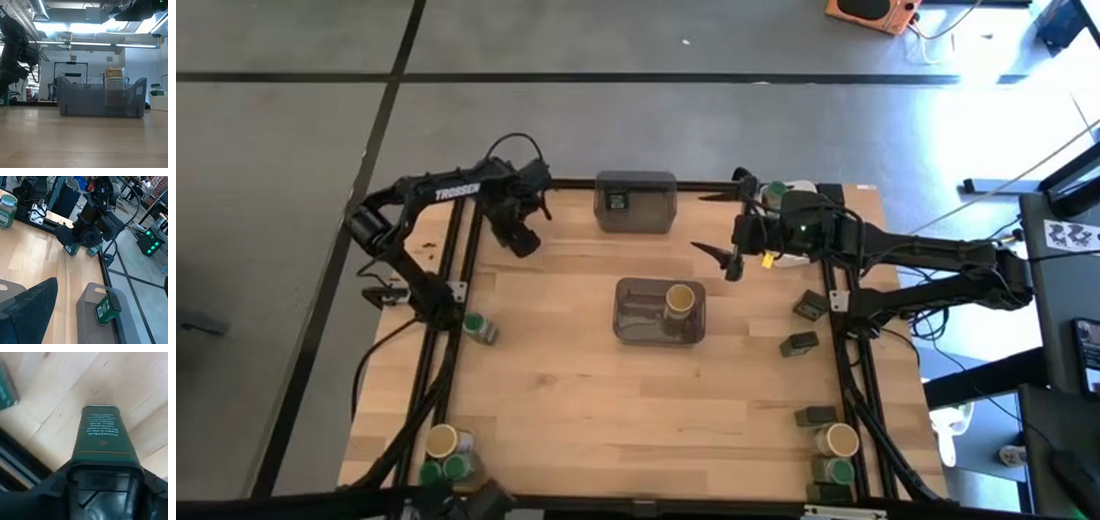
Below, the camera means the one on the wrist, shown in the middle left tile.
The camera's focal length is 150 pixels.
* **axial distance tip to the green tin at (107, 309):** 250 millimetres.
